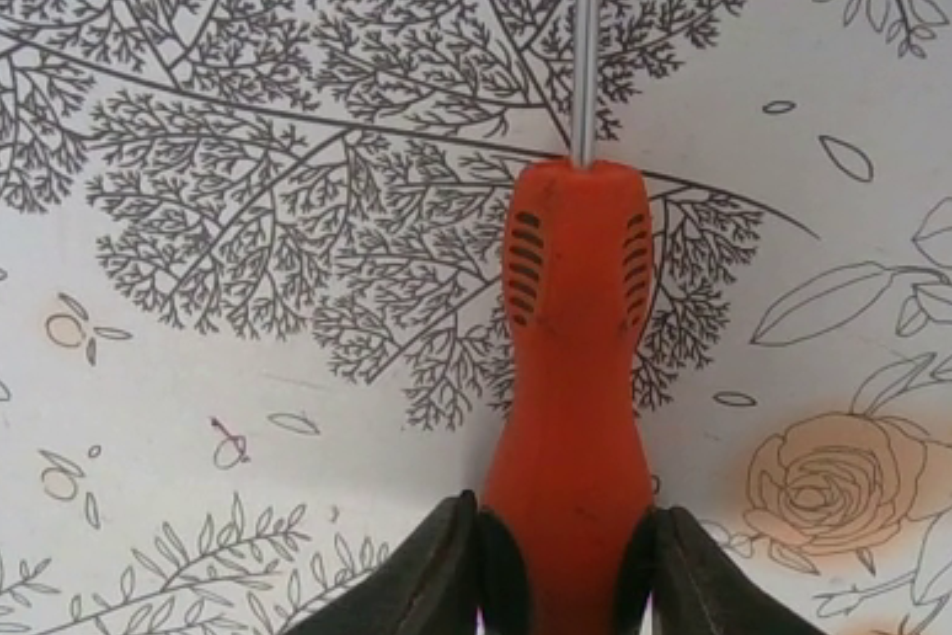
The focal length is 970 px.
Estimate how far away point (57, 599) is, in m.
0.167
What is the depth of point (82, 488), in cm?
15.6
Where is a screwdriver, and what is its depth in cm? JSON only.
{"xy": [569, 498], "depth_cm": 12.6}
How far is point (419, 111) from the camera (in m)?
0.124
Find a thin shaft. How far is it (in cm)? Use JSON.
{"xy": [581, 84], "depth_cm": 12.1}
